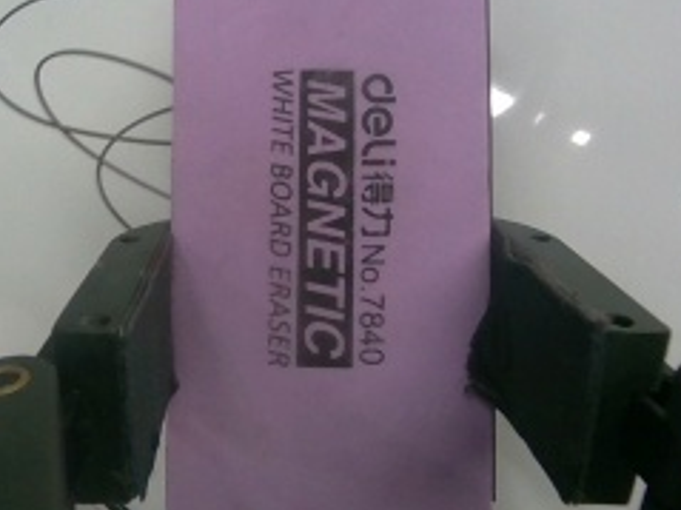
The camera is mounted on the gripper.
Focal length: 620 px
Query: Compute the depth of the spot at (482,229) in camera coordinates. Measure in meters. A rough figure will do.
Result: 0.09 m.
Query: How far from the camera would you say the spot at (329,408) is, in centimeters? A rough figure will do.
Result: 9 cm.
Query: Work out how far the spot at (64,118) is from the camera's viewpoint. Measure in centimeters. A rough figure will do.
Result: 15 cm.
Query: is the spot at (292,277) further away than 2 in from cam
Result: Yes.
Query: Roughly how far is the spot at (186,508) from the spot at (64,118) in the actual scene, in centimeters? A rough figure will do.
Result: 10 cm.
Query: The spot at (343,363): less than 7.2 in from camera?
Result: Yes.
